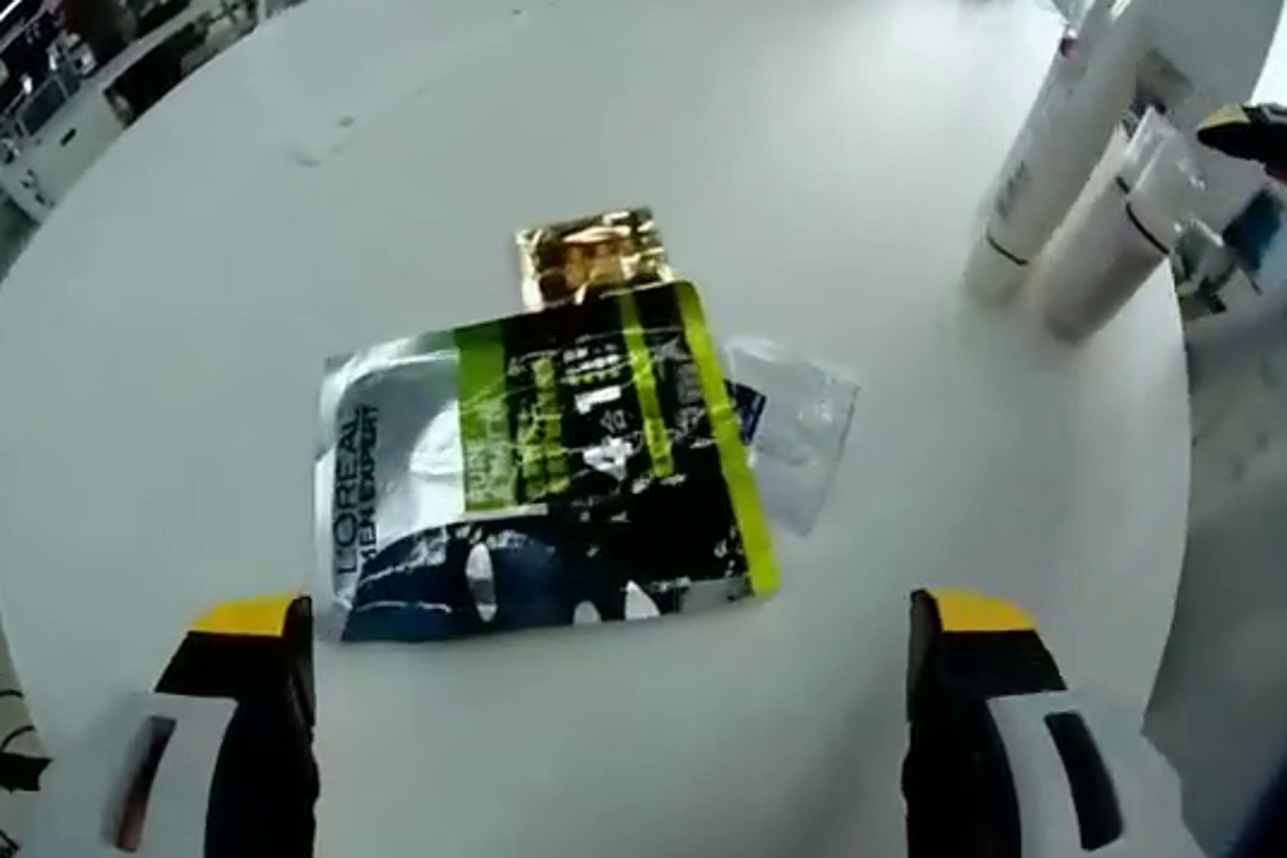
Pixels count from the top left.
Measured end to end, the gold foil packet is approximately 63 mm.
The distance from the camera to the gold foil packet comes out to 219 mm.
